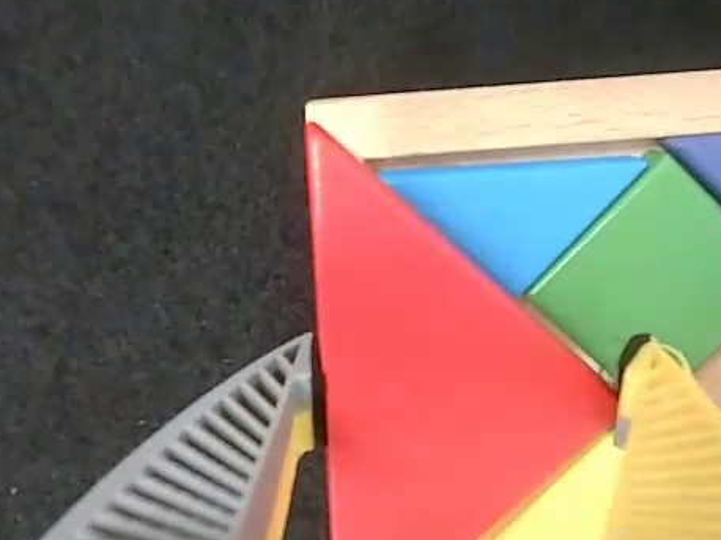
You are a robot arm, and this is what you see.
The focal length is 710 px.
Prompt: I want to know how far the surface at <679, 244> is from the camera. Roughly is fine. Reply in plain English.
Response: From the lens, the surface at <679, 244> is about 13cm away.

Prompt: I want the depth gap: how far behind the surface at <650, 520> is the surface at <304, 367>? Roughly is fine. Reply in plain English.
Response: The surface at <304, 367> is more remote from the camera than the surface at <650, 520> by 3cm.

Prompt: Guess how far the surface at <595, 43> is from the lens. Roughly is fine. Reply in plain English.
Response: The estimated depth of the surface at <595, 43> from the camera is 13cm.

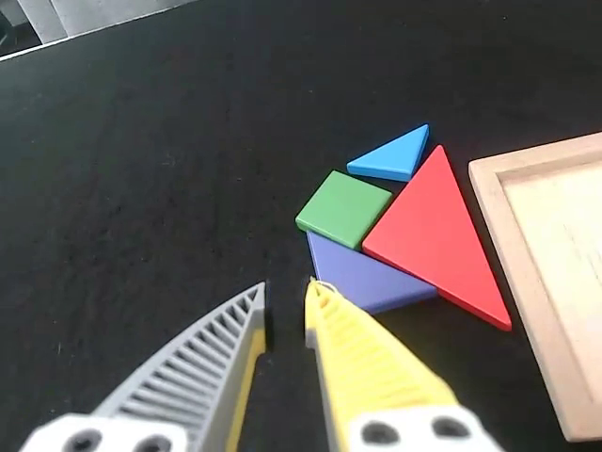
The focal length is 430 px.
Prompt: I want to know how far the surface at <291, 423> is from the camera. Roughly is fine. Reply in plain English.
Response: From the lens, the surface at <291, 423> is about 17cm away.

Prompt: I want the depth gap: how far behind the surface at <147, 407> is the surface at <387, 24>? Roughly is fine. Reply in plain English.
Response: The surface at <387, 24> is more remote from the camera than the surface at <147, 407> by 21cm.

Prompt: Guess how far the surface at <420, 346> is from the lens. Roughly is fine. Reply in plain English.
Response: The estimated depth of the surface at <420, 346> from the camera is 17cm.

